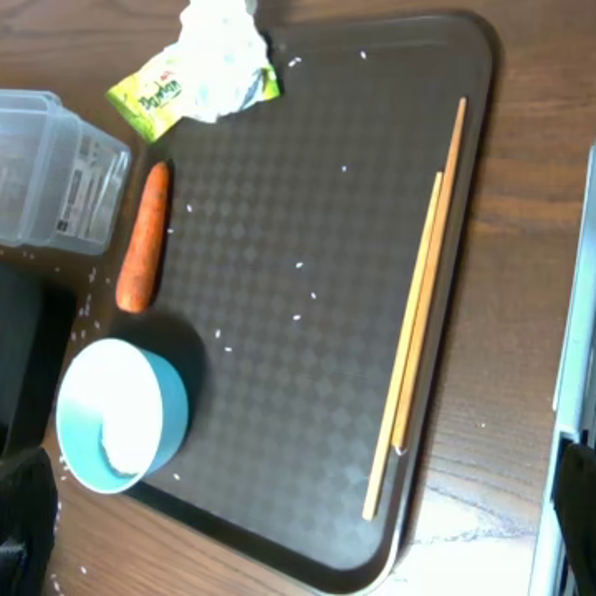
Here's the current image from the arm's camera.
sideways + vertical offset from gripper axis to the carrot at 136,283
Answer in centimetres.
left by 15.0 cm and down by 11.1 cm
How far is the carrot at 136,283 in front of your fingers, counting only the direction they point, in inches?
roughly 13.8 in
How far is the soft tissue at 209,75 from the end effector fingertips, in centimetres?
roughly 39.7 cm
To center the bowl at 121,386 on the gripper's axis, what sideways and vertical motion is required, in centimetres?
left by 16.3 cm and down by 19.1 cm
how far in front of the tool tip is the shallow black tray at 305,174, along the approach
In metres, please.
roughly 0.351 m
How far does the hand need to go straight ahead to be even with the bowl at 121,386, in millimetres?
roughly 313 mm
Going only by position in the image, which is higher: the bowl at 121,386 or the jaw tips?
the bowl at 121,386
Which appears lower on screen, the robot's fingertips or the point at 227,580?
the point at 227,580
